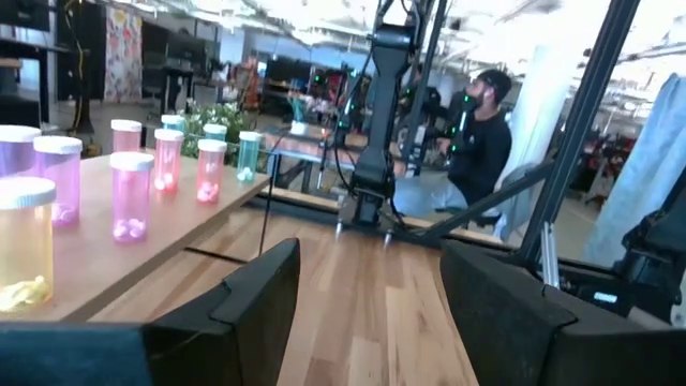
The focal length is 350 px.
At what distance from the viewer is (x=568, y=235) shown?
13.124 ft

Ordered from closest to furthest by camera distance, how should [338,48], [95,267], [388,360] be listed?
[95,267] → [388,360] → [338,48]

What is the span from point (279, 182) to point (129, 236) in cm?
182.3

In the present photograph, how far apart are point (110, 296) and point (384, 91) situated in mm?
577

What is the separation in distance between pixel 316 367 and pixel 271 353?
1.068 feet

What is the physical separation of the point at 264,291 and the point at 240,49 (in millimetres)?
5684

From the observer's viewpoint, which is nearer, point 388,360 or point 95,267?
point 95,267

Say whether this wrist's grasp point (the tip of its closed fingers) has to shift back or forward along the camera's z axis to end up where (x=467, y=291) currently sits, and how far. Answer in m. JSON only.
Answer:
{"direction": "back", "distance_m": 0.021}

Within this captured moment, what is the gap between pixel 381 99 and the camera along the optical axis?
677mm

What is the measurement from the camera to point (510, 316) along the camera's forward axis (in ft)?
0.235

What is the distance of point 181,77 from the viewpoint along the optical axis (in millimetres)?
5315

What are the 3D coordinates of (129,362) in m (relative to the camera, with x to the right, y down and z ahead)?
(-0.022, 0.017, 0.035)

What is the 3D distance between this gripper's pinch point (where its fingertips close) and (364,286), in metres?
0.452

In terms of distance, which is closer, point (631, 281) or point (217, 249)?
point (217, 249)

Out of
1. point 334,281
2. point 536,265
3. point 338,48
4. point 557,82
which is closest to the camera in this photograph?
point 334,281

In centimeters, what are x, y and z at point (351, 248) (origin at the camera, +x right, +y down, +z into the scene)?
(1.1, 10.1, 67.1)

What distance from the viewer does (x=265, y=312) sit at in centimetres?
7.0

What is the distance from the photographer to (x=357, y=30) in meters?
4.806

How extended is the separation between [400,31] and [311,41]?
4714 millimetres

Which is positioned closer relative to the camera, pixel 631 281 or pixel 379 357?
pixel 379 357

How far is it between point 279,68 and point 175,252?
5180 millimetres

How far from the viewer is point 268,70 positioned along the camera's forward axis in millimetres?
5048

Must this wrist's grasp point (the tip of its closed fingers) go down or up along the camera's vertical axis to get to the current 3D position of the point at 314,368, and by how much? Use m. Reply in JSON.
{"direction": "down", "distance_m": 0.163}

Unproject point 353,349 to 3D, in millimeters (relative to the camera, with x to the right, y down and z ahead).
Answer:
(9, 179, 404)

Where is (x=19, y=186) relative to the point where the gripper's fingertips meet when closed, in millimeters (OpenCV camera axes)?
(-162, -24, 50)

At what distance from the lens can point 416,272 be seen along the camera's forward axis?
625 millimetres

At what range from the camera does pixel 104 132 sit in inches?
159.44
